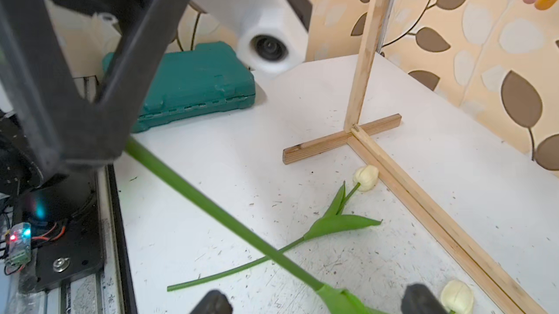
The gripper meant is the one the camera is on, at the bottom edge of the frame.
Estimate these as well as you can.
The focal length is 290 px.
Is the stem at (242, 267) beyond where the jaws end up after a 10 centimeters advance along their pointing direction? Yes
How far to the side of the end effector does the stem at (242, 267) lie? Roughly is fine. Left by 9 centimeters
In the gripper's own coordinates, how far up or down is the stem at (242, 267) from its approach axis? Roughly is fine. Down by 20 centimeters
